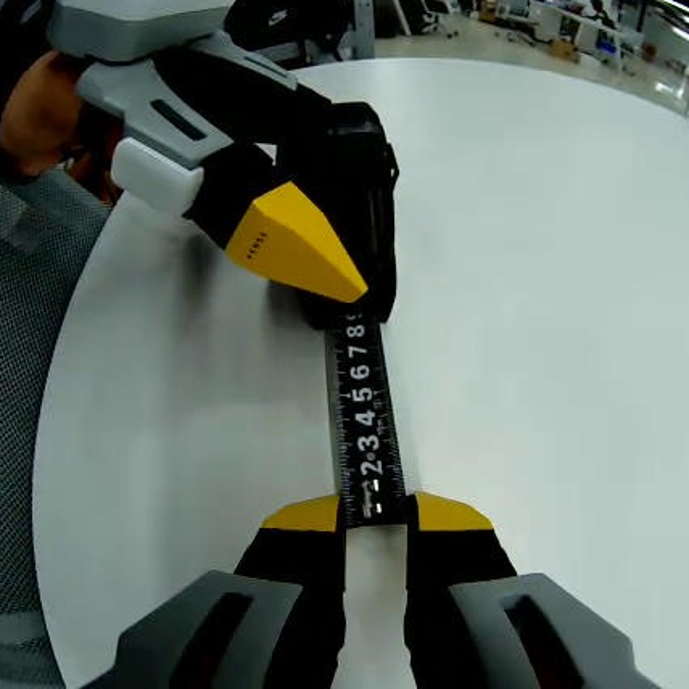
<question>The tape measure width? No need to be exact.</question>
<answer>21 millimetres</answer>
